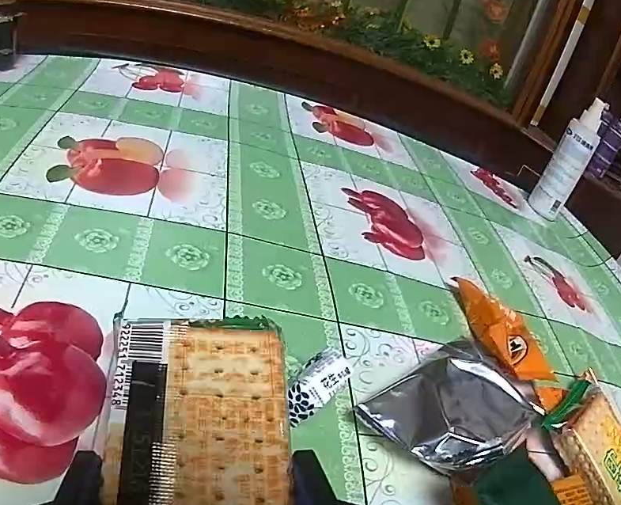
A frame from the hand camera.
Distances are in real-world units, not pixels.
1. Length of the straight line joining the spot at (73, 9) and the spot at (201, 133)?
~0.852 metres
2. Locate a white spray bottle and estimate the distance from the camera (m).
(568, 168), 0.556 metres
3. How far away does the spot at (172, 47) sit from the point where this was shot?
That's 1.059 metres.
